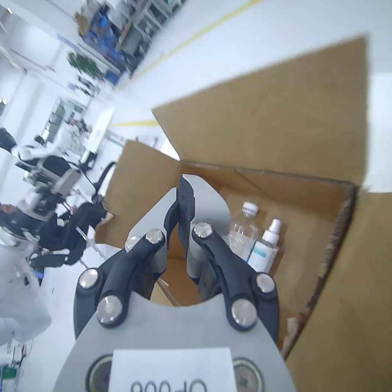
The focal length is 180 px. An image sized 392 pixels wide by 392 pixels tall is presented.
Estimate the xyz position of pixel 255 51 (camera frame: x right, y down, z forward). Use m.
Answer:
(0.514, -1.246, 1.483)

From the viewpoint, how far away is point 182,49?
8.618 feet

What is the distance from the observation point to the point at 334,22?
3.439 feet

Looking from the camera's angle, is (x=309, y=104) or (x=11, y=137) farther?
(x=11, y=137)

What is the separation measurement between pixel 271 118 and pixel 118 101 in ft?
17.956

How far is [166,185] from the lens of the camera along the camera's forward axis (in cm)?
39.3

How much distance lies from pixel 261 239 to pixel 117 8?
619.3 centimetres

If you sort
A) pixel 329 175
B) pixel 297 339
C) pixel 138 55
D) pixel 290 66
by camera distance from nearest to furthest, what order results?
pixel 290 66 → pixel 297 339 → pixel 329 175 → pixel 138 55

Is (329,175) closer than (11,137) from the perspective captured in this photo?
Yes

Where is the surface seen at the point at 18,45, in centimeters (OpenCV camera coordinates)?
(-591.1, -508.8, 472.2)

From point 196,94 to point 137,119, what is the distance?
328.5cm

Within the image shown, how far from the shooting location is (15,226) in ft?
0.841

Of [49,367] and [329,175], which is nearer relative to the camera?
[329,175]

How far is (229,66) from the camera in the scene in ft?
5.493

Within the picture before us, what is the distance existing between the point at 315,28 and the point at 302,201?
155.8cm

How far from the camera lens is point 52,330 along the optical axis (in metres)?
2.651

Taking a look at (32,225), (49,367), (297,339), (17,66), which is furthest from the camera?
(17,66)

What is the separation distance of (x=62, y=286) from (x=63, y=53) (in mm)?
7181

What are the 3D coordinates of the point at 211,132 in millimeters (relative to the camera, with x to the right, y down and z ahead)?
(19, -91, 255)

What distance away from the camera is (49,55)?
5.126 meters

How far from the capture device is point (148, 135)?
249.4 cm

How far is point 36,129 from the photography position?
5.738 m

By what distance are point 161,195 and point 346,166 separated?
316mm
